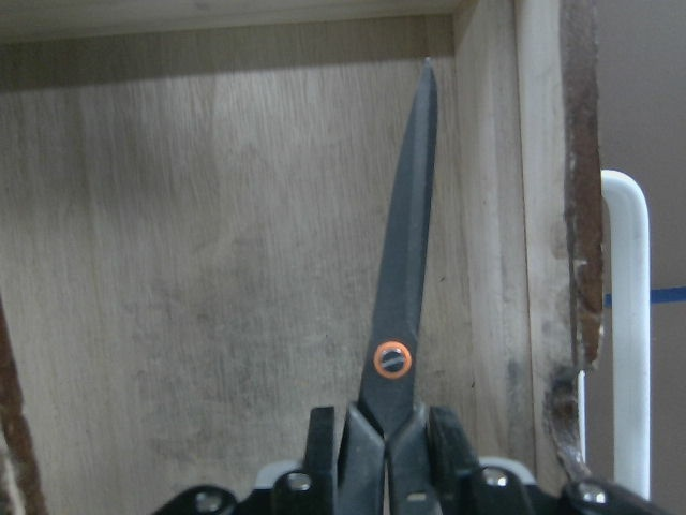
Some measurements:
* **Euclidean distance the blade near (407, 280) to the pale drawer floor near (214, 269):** 9.7 cm
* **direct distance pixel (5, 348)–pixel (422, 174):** 14.5 cm
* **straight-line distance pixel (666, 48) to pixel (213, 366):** 32.6 cm
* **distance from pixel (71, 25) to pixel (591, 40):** 17.9 cm
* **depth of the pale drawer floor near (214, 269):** 20.5 cm
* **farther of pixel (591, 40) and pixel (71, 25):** Pixel (71, 25)
